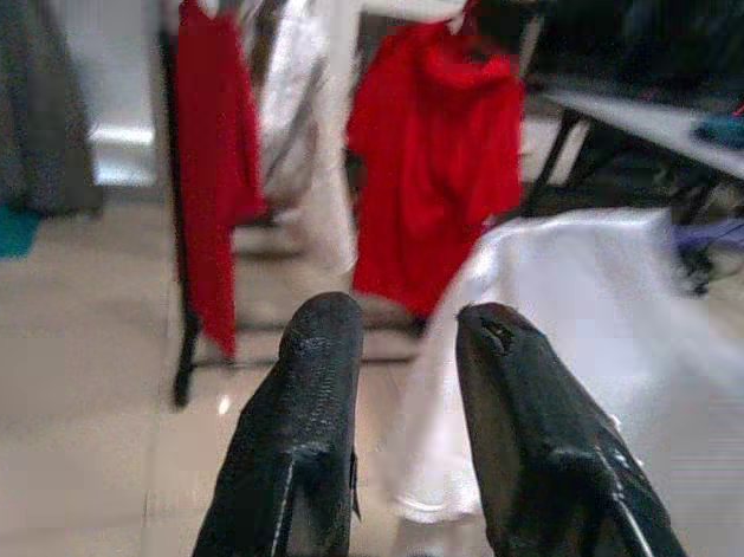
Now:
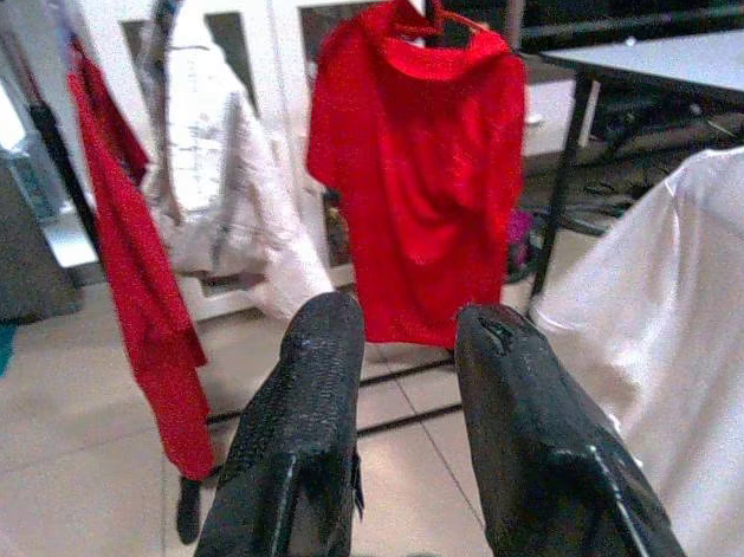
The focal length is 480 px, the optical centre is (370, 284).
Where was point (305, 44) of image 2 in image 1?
[358, 42]
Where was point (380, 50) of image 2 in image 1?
[421, 57]
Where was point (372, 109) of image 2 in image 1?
[405, 102]
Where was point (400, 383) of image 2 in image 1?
[368, 338]
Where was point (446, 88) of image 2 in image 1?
[465, 98]
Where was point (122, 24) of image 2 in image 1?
out of view
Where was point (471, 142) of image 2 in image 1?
[473, 143]
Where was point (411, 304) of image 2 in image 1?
[396, 265]
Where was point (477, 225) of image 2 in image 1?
[463, 208]
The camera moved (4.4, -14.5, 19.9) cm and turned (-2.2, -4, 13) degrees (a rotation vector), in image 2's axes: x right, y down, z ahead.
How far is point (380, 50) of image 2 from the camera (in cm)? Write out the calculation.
Match in image 1: (421, 57)
Lens distortion: small
Corrected for the turn = (421, 57) rotated by (2.2, 4, -13) degrees = (400, 23)
Shift in y = 23 - 50 = -27 px
Pixels from centre = 23 - 284 = -261 px
Depth = (focal length · move down - pixels from centre · move ahead) / shift = (480 · (-14.5) - (-261) · 19.9) / (-27) = (-6960 - (-5193.9)) / (-27) = -1766.1 / (-27) = 65.4 cm
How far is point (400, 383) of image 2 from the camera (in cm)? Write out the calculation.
Match in image 1: (368, 338)
Lens distortion: small
Corrected for the turn = (368, 338) rotated by (2.2, 4, -13) degrees = (411, 315)
Shift in y = 315 - 383 = -68 px
Pixels from centre = 315 - 284 = 31 px
Depth = (focal length · move down - pixels from centre · move ahead) / shift = (480 · (-14.5) - 31 · 19.9) / (-68) = (-6960 - 616.9) / (-68) = -7576.9 / (-68) = 111.4 cm
